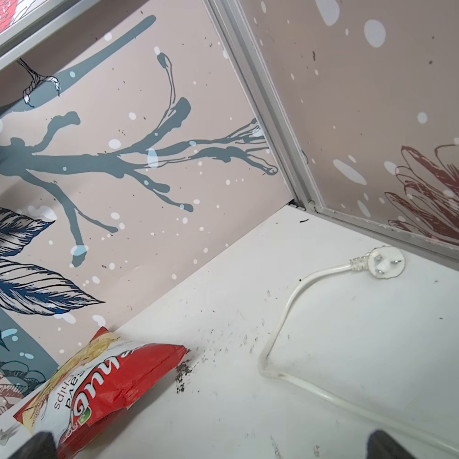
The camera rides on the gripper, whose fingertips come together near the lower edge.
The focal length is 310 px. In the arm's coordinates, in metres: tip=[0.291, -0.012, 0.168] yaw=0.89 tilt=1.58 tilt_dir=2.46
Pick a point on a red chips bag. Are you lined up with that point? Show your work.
Red chips bag: at (117, 367)
Where the gripper would land if it went straight down: below the image
Offset right in the image ≈ -0.176 m
Offset up in the image ≈ 0.213 m
Image right, in the arm's axes = (cos(yaw), sin(yaw)) = (cos(0.89), sin(0.89)) = (0.629, 0.777)
Image up, in the arm's axes = (-sin(yaw), cos(yaw)) = (-0.777, 0.629)
Move = offset right * image right + offset up * image up = -0.176 * (0.629, 0.777) + 0.213 * (-0.777, 0.629) = (-0.276, -0.003) m
New position = tip + move = (0.291, -0.012) + (-0.276, -0.003) = (0.015, -0.015) m
Length of the move = sqrt((-0.276)^2 + (-0.003)^2) = 0.276 m
Lined up (within 0.02 m)? 0.276 >= 0.02, so no
